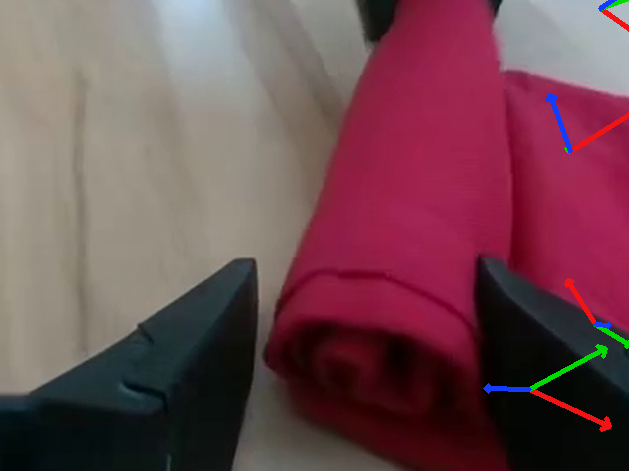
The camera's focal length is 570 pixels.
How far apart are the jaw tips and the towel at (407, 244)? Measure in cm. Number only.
1.7
